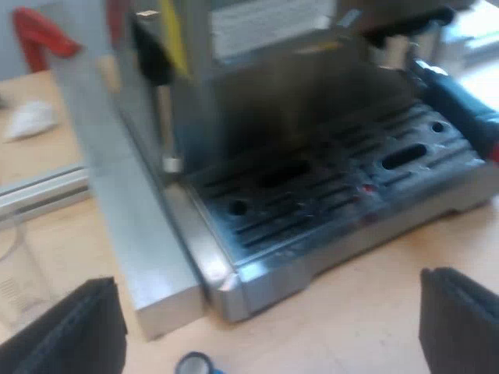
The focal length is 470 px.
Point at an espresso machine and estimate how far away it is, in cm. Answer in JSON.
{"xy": [293, 153], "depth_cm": 45.8}
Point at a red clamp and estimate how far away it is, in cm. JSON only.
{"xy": [37, 31], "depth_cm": 61.8}
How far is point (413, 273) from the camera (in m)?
0.43
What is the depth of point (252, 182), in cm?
43.3
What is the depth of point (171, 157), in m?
0.40
